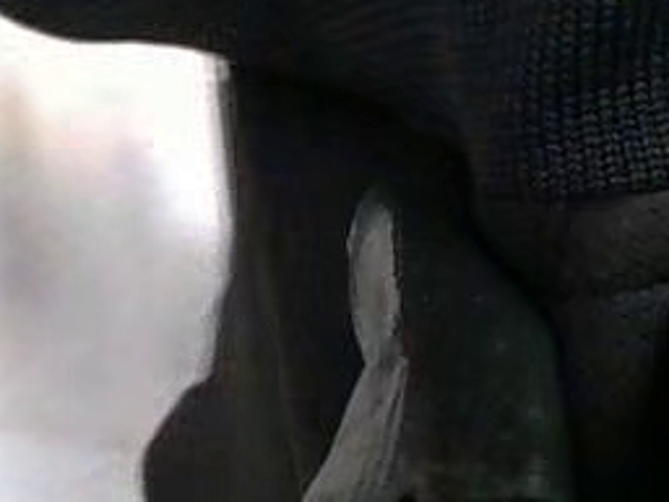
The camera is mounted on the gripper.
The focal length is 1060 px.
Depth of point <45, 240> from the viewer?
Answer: About 76.9 centimetres.
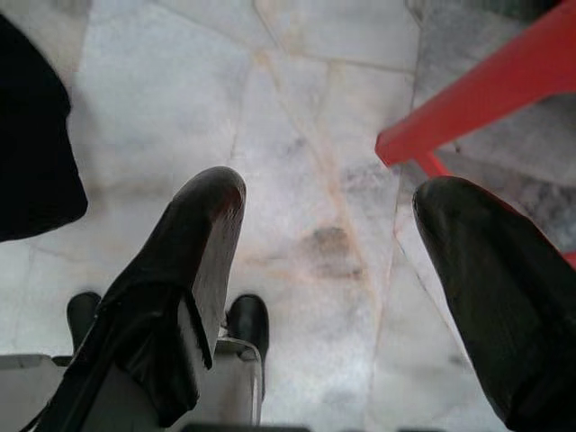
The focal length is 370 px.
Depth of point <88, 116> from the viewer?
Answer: About 65.0 centimetres.
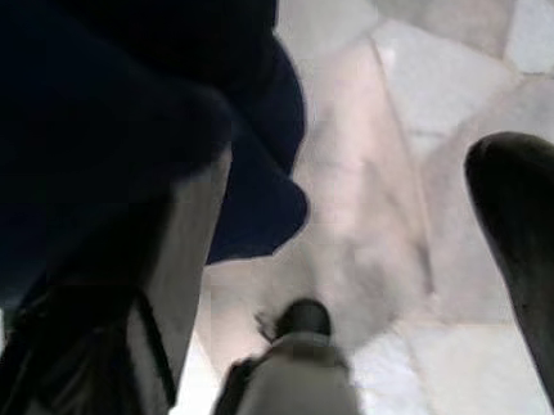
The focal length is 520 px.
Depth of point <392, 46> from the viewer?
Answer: About 63.2 centimetres.
